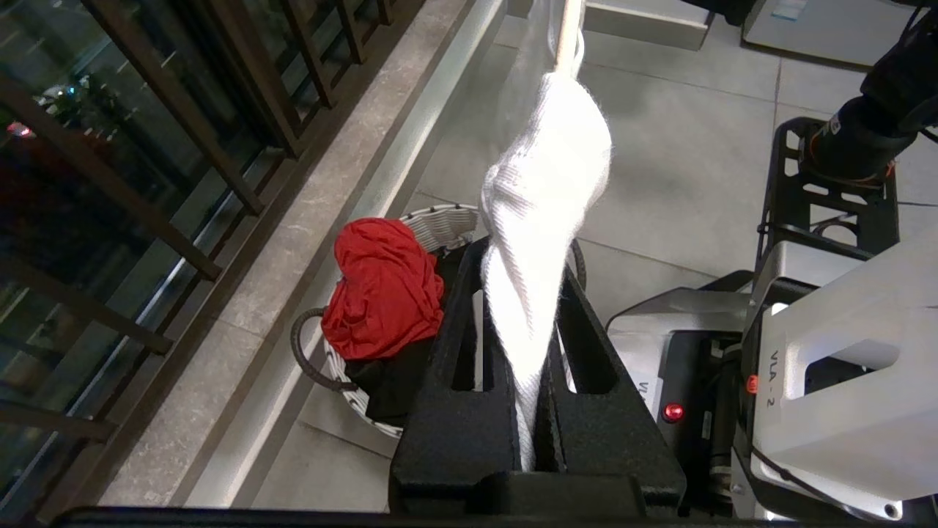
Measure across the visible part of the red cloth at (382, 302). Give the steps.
Physical span ≈ 20.3 cm
Opposite edges: (379, 357), (387, 219)
Span in the image = √((387 − 379)² + (357 − 219)²) = 138 px
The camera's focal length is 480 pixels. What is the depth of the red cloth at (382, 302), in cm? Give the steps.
Distance = focal length × physical span ÷ span in the image = 480 × 20.3 ÷ 138 = 70.6 cm
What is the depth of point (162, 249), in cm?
68.0
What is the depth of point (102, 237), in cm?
59.1
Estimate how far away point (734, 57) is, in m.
1.38
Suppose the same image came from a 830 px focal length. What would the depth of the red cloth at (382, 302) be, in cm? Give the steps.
Distance = focal length × physical span ÷ span in the image = 830 × 20.3 ÷ 138 = 122.1 cm
